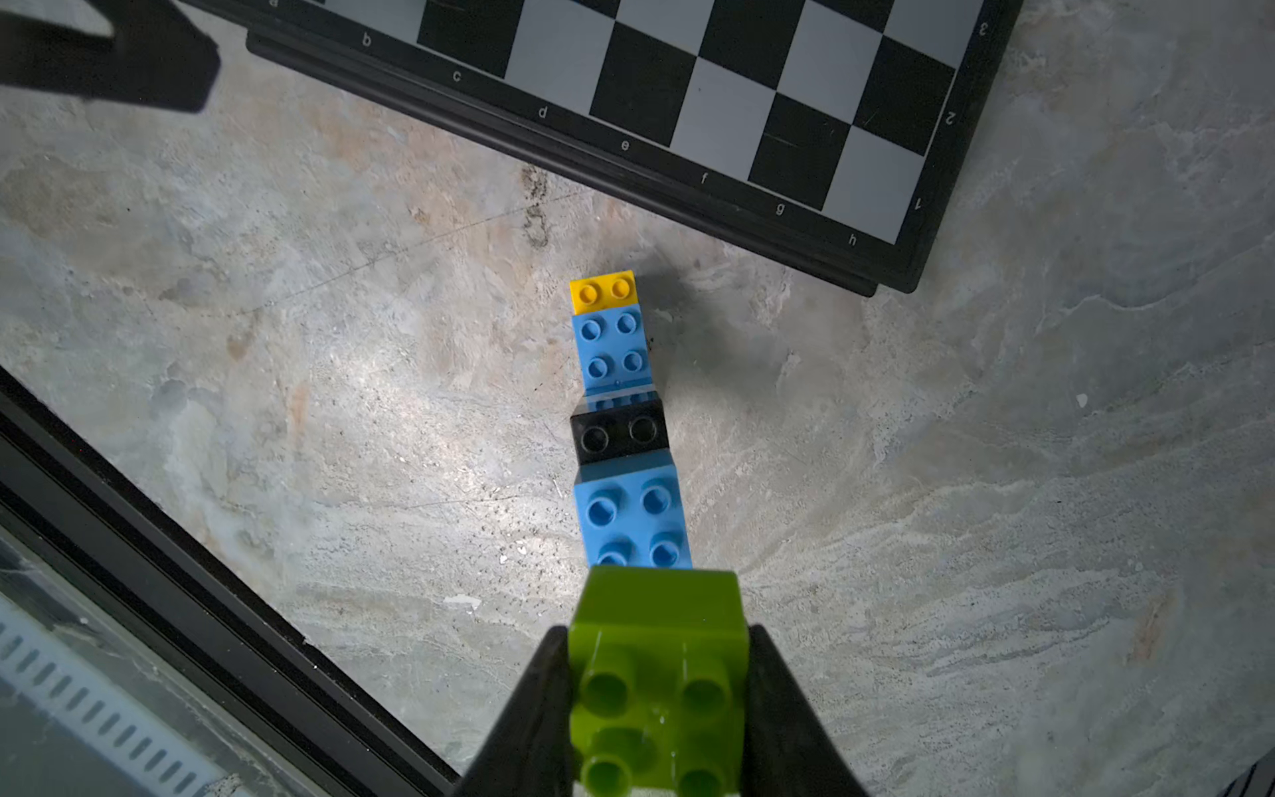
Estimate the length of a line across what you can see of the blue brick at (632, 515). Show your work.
Actual size ≈ 3.3 cm
Endpoints: (580, 524), (682, 507)
Size in pixels = sqrt((682 - 580)^2 + (524 - 507)^2) = 103 px
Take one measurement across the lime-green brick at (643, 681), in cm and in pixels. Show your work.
Actual size ≈ 2.9 cm
Endpoints: (574, 681), (744, 681)
Size in pixels = 744 - 574 = 170 px
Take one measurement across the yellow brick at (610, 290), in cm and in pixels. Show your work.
Actual size ≈ 3.1 cm
Endpoints: (571, 298), (635, 286)
Size in pixels = sqrt((635 - 571)^2 + (298 - 286)^2) = 65 px
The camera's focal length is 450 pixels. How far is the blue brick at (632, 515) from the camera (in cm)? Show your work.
Depth = focal length * actual size / size in pixels = 450 * 3.3 / 103 = 14.4 cm
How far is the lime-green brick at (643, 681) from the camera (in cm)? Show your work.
Depth = focal length * actual size / size in pixels = 450 * 2.9 / 170 = 7.7 cm
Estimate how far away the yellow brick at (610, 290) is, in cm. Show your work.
Depth = focal length * actual size / size in pixels = 450 * 3.1 / 65 = 21.5 cm
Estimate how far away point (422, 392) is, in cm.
25.9
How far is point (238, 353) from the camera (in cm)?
24.7
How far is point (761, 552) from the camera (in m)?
0.296
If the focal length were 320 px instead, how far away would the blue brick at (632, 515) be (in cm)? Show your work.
Depth = focal length * actual size / size in pixels = 320 * 3.3 / 103 = 10.3 cm
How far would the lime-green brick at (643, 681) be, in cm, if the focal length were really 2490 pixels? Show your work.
Depth = focal length * actual size / size in pixels = 2490 * 2.9 / 170 = 42.5 cm
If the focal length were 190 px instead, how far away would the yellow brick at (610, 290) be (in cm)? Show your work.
Depth = focal length * actual size / size in pixels = 190 * 3.1 / 65 = 9.1 cm
